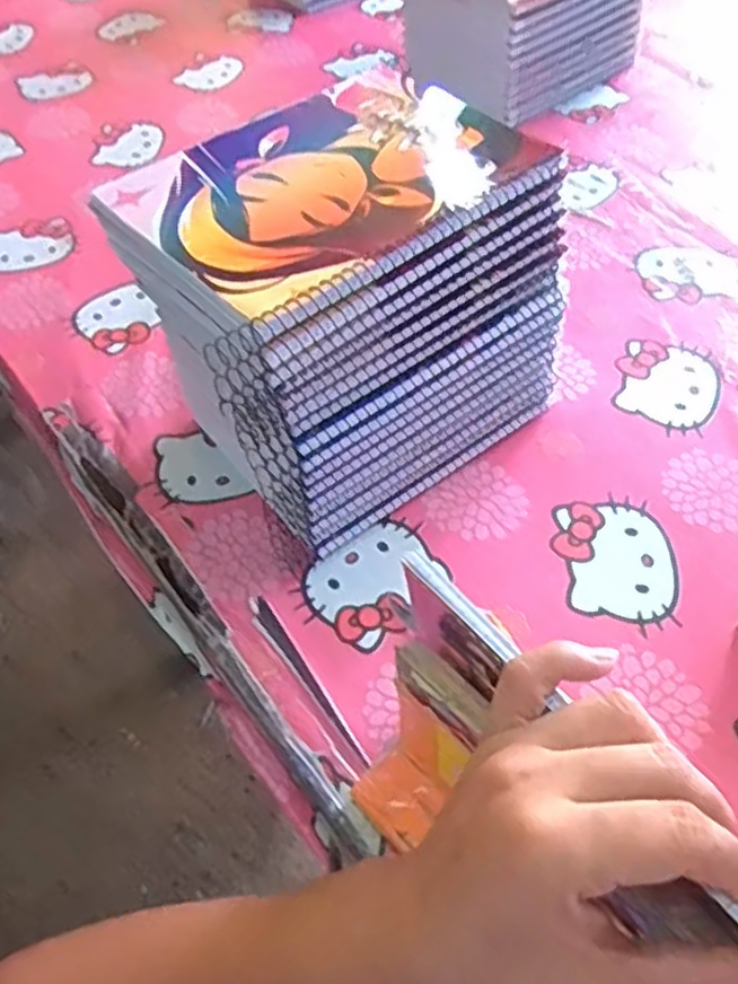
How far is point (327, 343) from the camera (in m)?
0.413
